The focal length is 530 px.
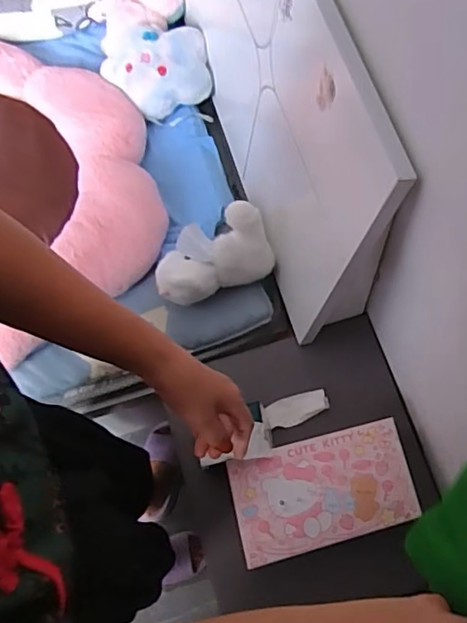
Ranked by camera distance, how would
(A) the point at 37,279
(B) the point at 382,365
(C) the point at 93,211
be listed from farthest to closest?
(C) the point at 93,211 > (B) the point at 382,365 > (A) the point at 37,279

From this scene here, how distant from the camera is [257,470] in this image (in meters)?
0.825

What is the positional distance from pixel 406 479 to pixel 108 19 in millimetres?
1174

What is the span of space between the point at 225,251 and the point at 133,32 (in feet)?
1.987

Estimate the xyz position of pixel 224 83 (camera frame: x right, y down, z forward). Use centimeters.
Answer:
(0.2, -47.5, 120.8)

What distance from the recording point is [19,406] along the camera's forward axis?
1.211 feet

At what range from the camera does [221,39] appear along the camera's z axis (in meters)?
1.192

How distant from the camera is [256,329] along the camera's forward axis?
1.020m

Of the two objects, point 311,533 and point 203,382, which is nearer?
point 203,382

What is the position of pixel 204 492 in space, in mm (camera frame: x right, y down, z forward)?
(-56, 451, 1307)

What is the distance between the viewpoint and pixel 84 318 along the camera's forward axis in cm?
48.3

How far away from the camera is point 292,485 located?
80.6cm

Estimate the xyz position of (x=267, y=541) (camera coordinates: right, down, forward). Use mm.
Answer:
(58, 351, 780)

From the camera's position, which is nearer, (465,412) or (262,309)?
(465,412)

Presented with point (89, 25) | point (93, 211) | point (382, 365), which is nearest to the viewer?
point (382, 365)

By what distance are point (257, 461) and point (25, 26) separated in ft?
3.806

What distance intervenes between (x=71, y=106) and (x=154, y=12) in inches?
12.38

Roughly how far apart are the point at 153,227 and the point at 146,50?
1.295ft

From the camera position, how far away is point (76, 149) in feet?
3.845

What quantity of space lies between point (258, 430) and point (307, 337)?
219mm

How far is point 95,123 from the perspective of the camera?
1.172 meters

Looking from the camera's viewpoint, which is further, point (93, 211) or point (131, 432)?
point (131, 432)

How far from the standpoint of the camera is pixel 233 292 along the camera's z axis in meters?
1.032
